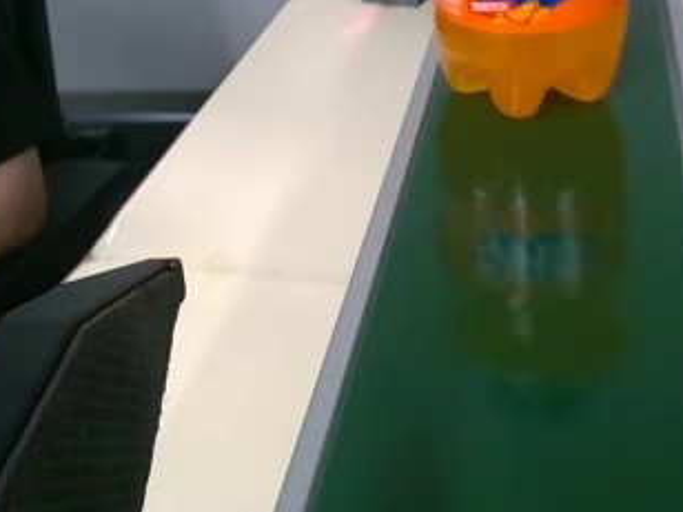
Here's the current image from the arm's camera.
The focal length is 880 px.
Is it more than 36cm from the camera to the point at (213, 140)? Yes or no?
yes
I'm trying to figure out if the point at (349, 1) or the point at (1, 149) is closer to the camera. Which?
the point at (1, 149)
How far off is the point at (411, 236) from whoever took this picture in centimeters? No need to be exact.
roughly 23cm
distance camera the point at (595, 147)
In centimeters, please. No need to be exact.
roughly 24cm
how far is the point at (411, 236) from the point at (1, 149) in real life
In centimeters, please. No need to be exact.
roughly 34cm
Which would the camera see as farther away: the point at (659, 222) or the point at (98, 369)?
the point at (659, 222)
